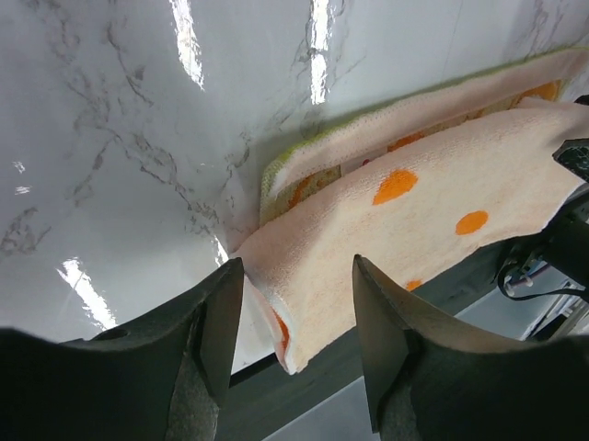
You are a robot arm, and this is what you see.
Is the surface at (x=185, y=147) nearer the camera than the surface at (x=1, y=177) is? Reply YES or NO.
Answer: NO
What's the camera's distance to the surface at (x=491, y=44)? [mm] Number only.
Answer: 188
How much distance separates the camera from the surface at (x=257, y=267)? [mm] Number only.
Answer: 155
Kindly provide the distance between the surface at (x=491, y=44) and the surface at (x=137, y=139). [mm] Number only.
Answer: 182
How far is the surface at (x=257, y=267) away from the surface at (x=185, y=147)? [mm] Number only.
Answer: 58
